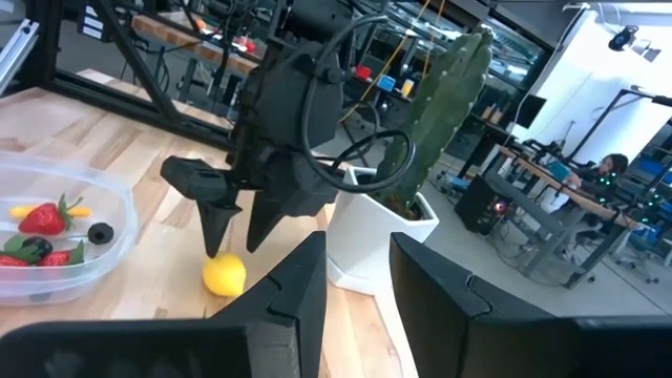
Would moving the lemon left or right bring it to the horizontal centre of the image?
right
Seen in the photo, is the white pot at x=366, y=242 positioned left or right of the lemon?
right
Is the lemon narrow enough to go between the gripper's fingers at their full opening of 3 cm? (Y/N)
N
